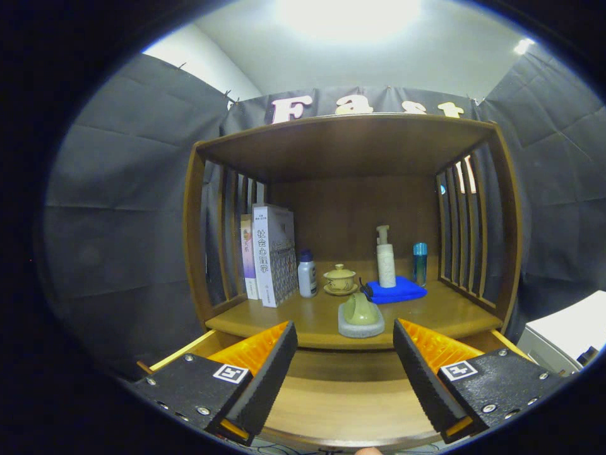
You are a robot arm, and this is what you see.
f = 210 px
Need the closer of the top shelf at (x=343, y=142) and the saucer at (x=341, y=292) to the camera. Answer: the top shelf
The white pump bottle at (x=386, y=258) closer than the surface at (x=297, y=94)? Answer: yep
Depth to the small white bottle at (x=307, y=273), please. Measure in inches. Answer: about 18.6 in
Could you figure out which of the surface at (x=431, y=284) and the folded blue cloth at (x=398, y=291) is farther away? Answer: the surface at (x=431, y=284)
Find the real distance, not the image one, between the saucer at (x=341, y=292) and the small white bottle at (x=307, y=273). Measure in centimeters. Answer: about 9.8 cm
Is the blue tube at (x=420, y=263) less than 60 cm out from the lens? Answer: yep
